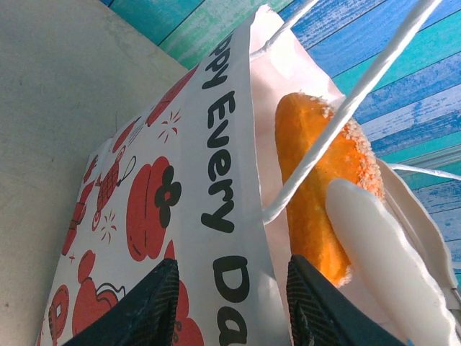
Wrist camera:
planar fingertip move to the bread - 1.5 in right, 1.3 in up.
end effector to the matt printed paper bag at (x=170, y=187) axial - 2.0 in.
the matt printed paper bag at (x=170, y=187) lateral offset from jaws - 1.2 in left.
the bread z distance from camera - 5.9 in.
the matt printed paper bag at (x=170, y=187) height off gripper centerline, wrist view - 0.1 in up.
